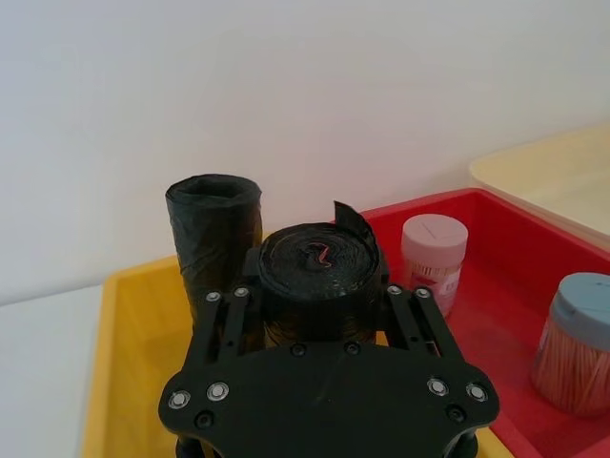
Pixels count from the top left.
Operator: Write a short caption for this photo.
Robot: A black gripper works among colourful bins holding black rolls and small lidded containers.
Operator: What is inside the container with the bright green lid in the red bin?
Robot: No lid there is green, but the container with the blue-grey lid holds many thin sticks.
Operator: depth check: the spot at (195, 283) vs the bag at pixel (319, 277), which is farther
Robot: the spot at (195, 283)
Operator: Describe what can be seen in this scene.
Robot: A black gripper is in front of a yellow bin, with two black rolls that look like rolled plastic bags. A red bin next to it holds a small container with a pink lid and a clear one with a blue-grey lid and thin sticks inside. A cream-coloured bin and a plain pale wall are also in view.
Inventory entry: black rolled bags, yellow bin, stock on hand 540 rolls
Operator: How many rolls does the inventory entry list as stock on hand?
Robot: 540 rolls
